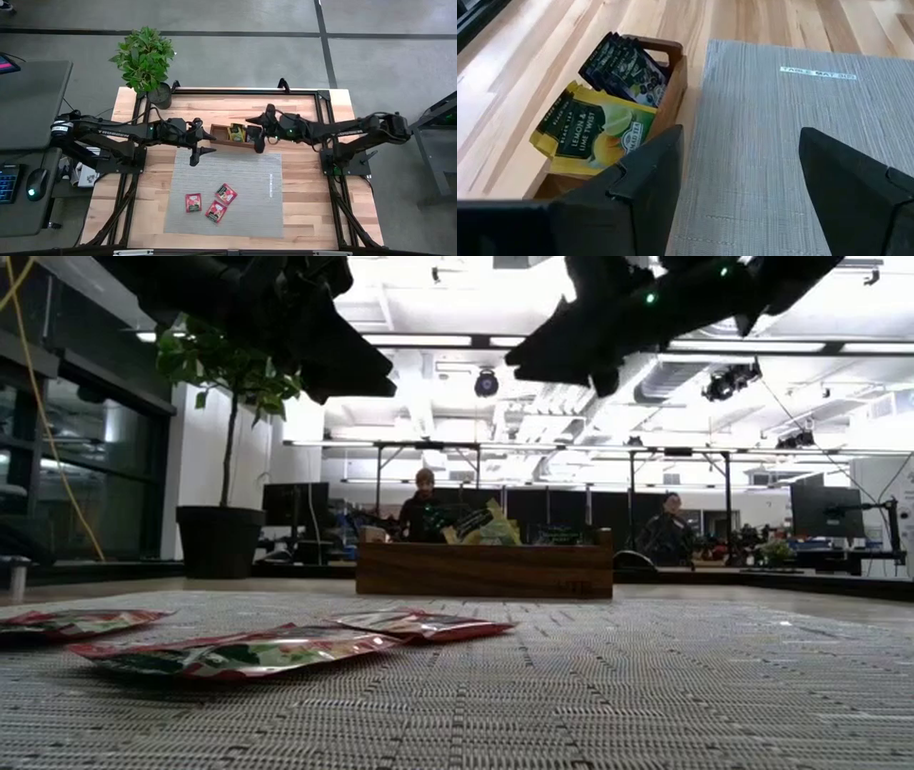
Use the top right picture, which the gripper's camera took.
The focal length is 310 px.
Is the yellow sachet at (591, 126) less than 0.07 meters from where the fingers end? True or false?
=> false
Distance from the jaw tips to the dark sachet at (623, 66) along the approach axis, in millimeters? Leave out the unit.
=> 197
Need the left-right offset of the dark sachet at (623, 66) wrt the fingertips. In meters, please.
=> left by 0.109
